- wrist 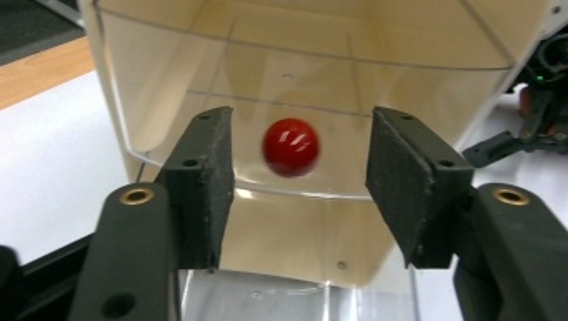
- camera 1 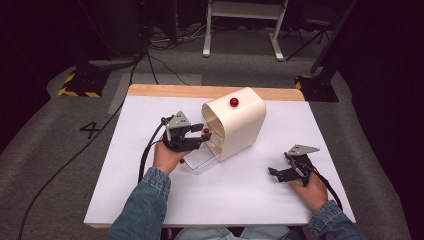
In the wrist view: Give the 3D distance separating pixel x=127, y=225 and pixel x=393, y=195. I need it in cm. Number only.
6.5
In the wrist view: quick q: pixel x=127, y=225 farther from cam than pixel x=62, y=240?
no
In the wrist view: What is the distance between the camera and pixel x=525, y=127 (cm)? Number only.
29.4
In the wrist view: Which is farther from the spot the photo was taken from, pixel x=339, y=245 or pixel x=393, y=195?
pixel x=339, y=245
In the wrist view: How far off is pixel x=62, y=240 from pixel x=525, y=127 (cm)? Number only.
35.0
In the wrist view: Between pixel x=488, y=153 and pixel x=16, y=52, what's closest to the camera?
pixel x=488, y=153
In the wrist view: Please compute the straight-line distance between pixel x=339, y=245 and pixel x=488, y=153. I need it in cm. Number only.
16.6
